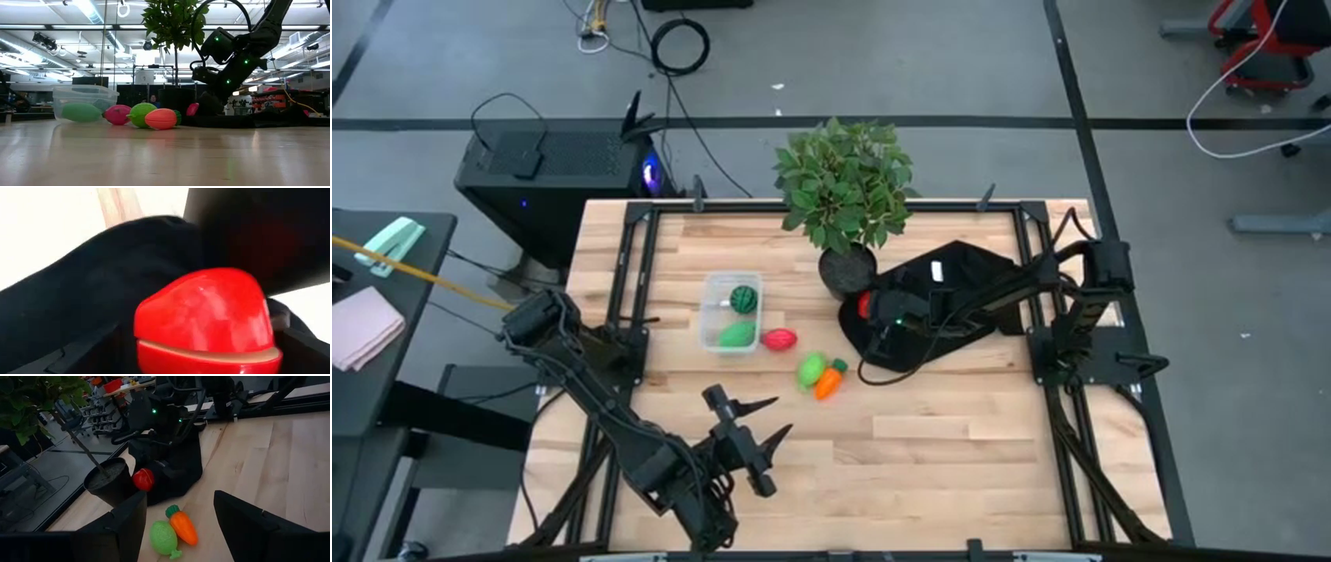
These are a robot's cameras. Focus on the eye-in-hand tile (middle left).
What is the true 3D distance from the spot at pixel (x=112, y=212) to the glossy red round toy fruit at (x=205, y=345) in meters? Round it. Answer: 0.11 metres
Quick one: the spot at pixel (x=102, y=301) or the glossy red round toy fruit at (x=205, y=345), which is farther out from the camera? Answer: The spot at pixel (x=102, y=301)
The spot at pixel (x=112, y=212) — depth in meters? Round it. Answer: 0.15 metres
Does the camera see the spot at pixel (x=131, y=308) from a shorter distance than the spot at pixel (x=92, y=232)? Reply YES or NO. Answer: YES
